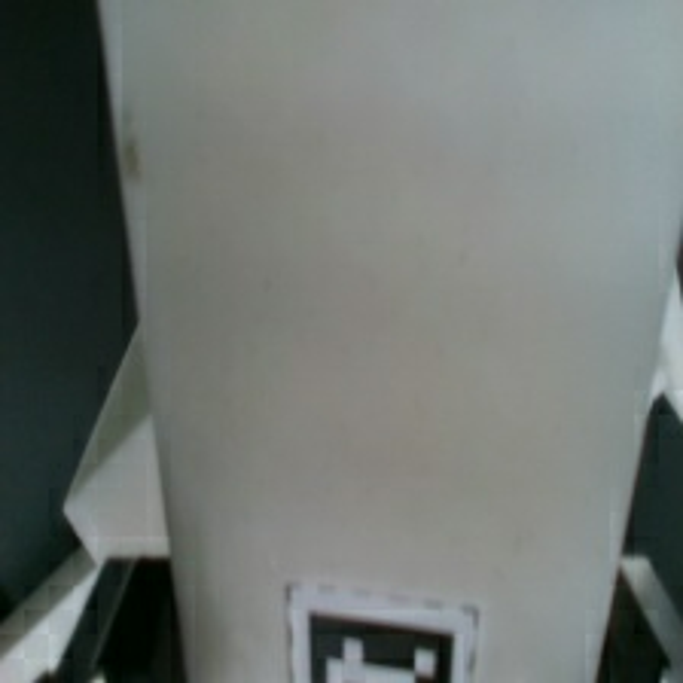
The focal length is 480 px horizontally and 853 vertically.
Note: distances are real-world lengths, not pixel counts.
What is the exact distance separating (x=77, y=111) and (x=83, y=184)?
1.9 cm

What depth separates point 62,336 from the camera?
24.6 centimetres

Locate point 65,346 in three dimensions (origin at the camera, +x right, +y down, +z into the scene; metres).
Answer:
(-0.143, 0.003, 0.247)

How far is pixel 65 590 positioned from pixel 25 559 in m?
0.028

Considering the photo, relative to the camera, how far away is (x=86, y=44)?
8.38 inches

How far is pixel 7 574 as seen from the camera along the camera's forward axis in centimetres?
28.0

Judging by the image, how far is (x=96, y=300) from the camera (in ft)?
0.791

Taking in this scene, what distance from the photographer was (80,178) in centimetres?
22.7

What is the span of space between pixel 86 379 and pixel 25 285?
3.8 cm

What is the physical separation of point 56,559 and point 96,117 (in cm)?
15.0

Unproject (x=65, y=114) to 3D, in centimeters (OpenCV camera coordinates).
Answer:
(-12.8, -5.7, 22.0)

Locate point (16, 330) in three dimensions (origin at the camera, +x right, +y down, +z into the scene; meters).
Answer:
(-0.167, -0.001, 0.245)

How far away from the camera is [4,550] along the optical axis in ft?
0.906

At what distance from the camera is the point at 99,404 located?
25.4 centimetres

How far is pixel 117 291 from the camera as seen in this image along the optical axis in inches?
9.45

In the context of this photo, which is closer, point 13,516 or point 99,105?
point 99,105

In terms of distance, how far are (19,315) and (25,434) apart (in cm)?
3.9

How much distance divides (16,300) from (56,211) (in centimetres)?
3.7

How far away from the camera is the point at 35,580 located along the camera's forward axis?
0.280m
